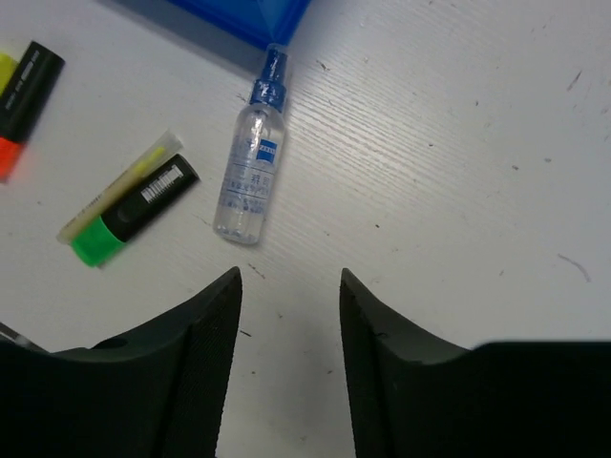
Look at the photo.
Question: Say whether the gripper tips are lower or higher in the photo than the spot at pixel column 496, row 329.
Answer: higher

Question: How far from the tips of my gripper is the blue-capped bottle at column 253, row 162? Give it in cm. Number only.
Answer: 11.3

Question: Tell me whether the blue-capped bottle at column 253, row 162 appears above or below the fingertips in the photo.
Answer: above

